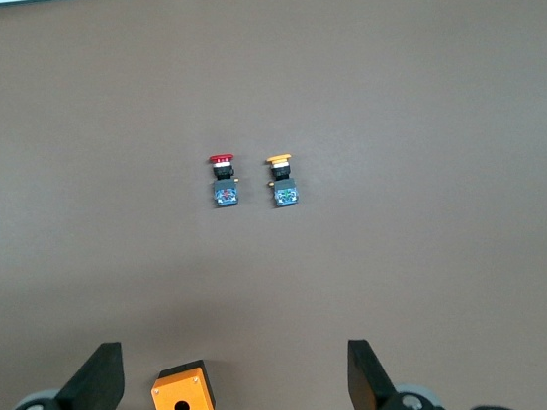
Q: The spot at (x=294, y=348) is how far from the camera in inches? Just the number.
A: 24.3
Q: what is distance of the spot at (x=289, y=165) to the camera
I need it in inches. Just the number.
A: 23.2
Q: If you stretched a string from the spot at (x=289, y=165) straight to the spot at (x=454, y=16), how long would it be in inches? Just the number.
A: 14.5
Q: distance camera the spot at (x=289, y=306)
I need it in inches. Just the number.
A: 24.2
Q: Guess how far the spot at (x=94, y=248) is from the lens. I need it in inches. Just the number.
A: 23.3
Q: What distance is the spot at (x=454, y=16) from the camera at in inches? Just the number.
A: 24.8
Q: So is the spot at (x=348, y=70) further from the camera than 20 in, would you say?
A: yep
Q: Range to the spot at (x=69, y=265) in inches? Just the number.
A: 23.2
